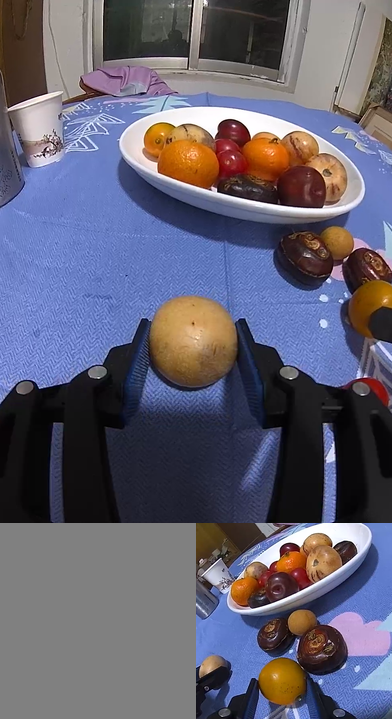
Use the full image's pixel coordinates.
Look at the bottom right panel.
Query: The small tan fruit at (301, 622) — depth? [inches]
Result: about 5.7 inches
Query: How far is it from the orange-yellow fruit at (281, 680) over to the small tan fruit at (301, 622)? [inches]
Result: about 2.3 inches
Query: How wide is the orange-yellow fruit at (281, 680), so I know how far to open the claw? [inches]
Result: about 1.4 inches
